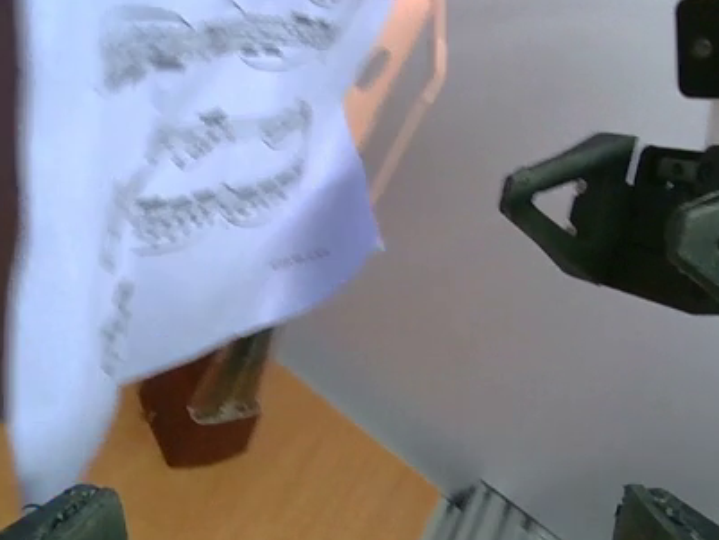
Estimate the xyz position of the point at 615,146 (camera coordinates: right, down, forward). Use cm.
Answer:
(10.8, -5.2, 29.5)

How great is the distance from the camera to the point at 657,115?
640 millimetres

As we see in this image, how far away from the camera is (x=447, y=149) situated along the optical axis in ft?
2.40

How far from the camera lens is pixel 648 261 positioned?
295 mm

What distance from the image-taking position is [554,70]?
2.167ft

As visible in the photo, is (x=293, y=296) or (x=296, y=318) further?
(x=296, y=318)

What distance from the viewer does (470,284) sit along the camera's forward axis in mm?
776

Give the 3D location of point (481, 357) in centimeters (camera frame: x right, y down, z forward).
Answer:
(14.0, 10.1, 80.5)

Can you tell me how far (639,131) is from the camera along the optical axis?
653mm

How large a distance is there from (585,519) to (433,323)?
0.31 m

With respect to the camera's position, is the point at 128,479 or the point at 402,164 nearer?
the point at 128,479

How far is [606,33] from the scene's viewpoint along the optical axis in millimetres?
631

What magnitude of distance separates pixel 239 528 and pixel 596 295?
1.406 feet

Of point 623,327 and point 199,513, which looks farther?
point 623,327

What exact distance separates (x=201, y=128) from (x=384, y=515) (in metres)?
0.66

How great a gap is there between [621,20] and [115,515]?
0.65m

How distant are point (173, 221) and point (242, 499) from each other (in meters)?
0.56

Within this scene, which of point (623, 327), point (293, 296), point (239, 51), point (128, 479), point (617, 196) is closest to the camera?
point (239, 51)

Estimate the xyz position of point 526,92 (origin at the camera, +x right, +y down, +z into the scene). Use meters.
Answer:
(0.162, -0.172, 0.678)

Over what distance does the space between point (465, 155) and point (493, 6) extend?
0.15 meters

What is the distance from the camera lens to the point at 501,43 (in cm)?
67.0

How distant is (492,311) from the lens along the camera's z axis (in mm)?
779

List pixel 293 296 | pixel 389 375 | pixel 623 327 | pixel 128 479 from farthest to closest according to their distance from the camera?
pixel 389 375 > pixel 623 327 > pixel 128 479 > pixel 293 296
